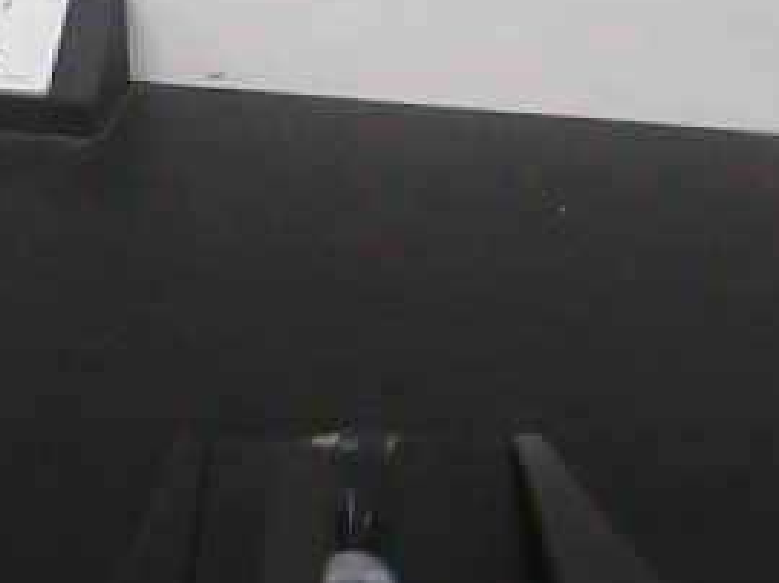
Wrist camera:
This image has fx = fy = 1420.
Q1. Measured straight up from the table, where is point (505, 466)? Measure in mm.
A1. It's 302 millimetres up.

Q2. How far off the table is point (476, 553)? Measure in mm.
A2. It's 302 millimetres up.

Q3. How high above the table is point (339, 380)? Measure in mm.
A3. Its height is 0 millimetres.

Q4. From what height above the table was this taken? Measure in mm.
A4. It's 374 millimetres up.

